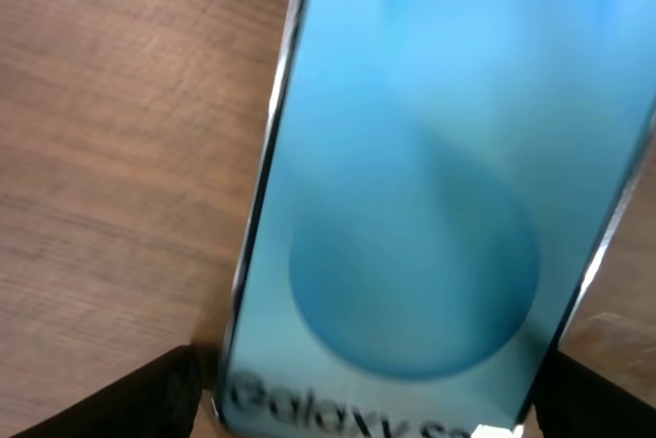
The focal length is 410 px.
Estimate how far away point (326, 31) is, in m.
0.071
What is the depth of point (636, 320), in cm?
9.9
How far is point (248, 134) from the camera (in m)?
0.087
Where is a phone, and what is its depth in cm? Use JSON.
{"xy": [448, 212], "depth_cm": 7.9}
